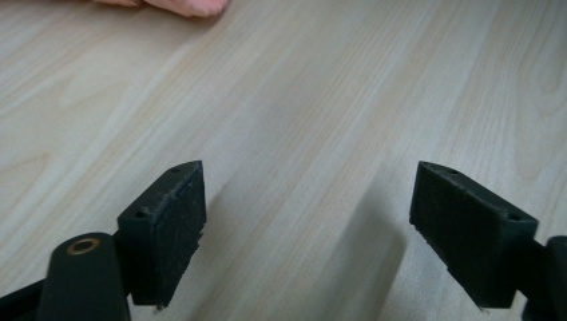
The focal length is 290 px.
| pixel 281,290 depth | 3.9 inches |
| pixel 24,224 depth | 4.1 inches |
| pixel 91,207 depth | 4.2 inches |
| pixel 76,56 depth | 5.2 inches |
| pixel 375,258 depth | 4.1 inches |
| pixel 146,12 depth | 5.7 inches |
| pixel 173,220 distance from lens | 2.7 inches |
